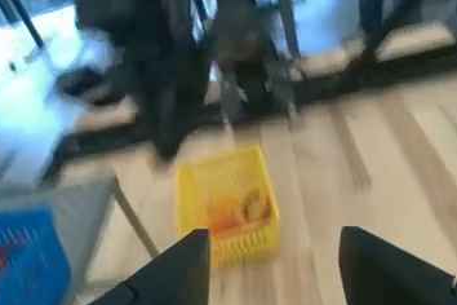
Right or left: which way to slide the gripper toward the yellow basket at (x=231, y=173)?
Left.
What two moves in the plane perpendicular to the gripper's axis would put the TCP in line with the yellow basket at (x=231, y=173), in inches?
Left: 1.0 inches, down: 5.0 inches.
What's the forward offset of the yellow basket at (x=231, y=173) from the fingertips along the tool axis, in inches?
15.8 inches.
